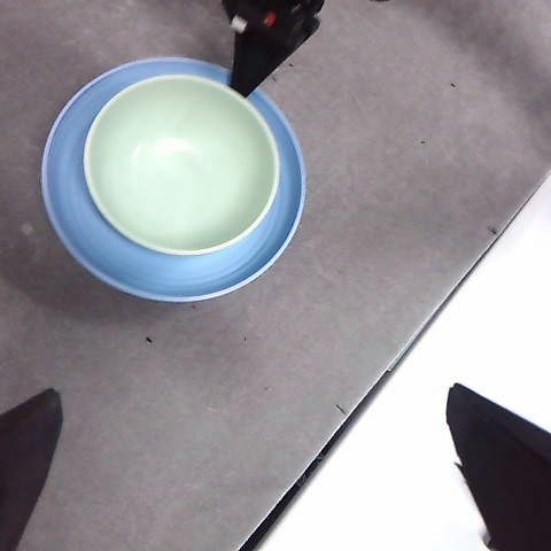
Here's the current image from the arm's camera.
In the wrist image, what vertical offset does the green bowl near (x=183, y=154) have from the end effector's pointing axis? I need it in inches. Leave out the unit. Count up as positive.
+0.6
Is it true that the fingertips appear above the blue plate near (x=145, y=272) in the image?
no
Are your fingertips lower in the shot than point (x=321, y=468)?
no
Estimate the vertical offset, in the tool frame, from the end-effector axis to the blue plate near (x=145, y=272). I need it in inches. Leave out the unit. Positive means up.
-2.4
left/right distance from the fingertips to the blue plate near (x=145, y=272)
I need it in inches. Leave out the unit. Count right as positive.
-3.3
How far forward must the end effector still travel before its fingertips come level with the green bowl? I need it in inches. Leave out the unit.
13.2
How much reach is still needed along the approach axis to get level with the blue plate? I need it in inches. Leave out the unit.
10.1
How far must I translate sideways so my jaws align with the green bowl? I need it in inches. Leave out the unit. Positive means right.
-2.4
